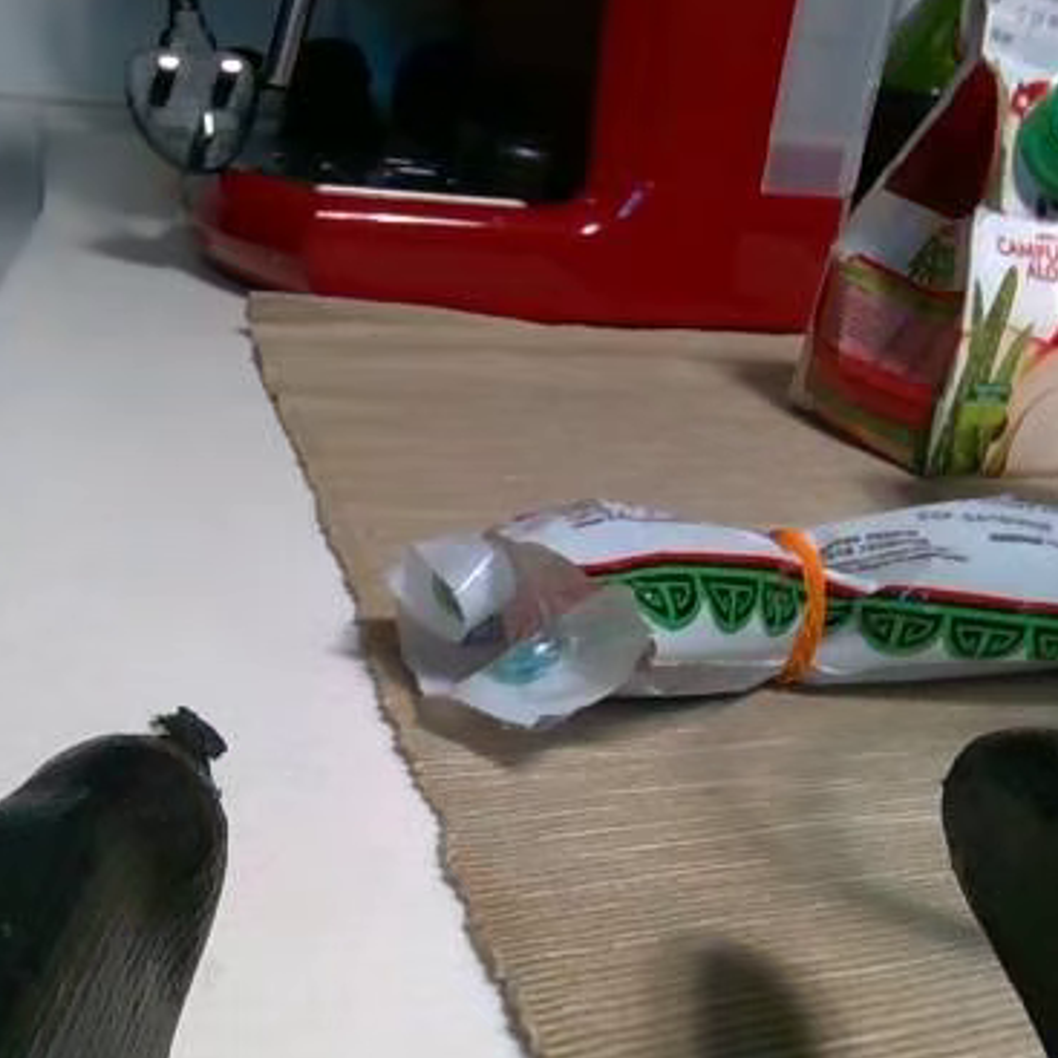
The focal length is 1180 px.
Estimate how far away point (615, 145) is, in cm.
41.6
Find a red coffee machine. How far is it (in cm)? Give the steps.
Position in the image: (624, 148)
Opposite edges: (157, 148), (857, 148)
Size in pixels = 857 − 157 = 700 px
True size ≈ 26.2 cm
Distance = focal length × true size ÷ size in pixels = 1180 × 26.2 ÷ 700 = 44.2 cm
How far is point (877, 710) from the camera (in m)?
0.195
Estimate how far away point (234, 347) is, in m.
0.363
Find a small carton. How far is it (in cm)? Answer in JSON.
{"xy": [944, 356], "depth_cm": 31.1}
